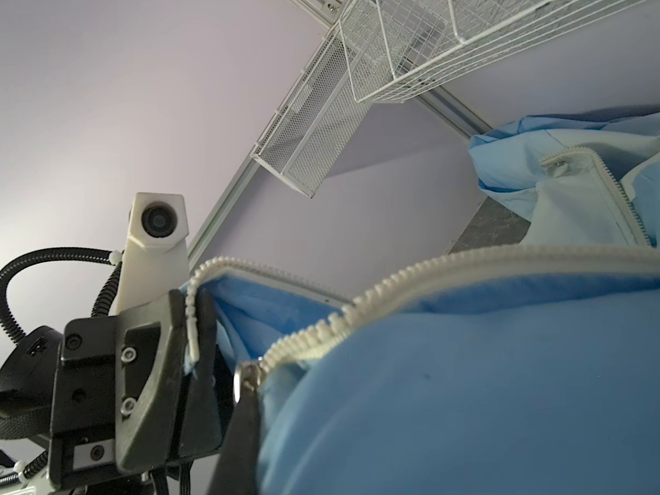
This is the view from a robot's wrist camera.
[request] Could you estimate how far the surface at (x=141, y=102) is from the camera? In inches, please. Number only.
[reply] 22.5
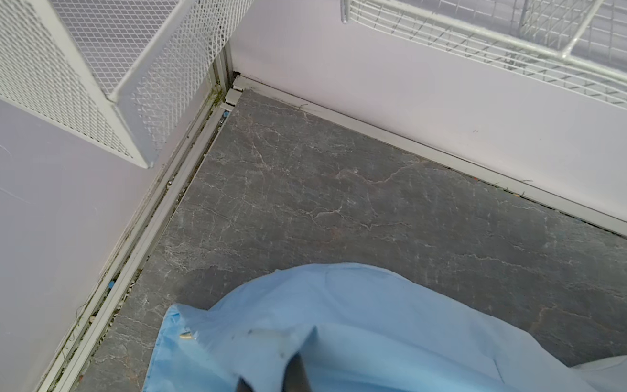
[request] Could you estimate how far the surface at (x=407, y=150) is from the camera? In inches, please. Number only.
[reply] 20.6
